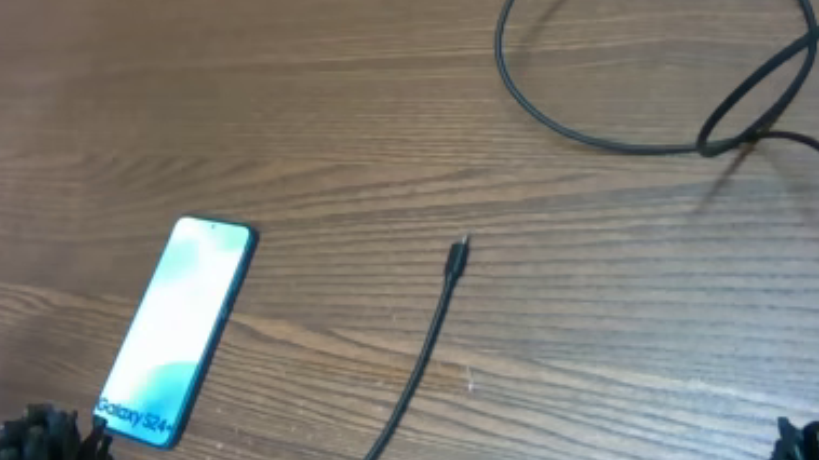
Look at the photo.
**Question:** If you kept only the pixel columns with index below width / 2, would the phone still be visible?
**Answer:** yes

**Question:** If this photo were printed mirror-reversed across a two-page spread, which page would the phone be on, right or left?
**Answer:** right

